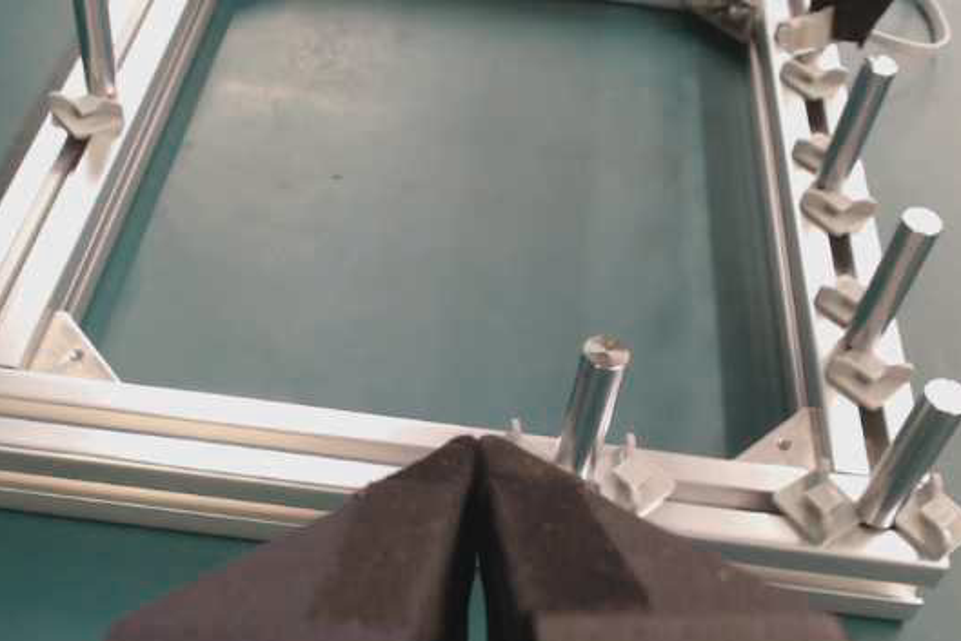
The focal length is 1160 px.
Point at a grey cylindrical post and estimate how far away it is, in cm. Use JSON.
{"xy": [941, 407], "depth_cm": 29.1}
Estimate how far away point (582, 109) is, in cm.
50.4
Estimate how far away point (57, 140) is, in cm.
41.2
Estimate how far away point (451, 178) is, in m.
0.465
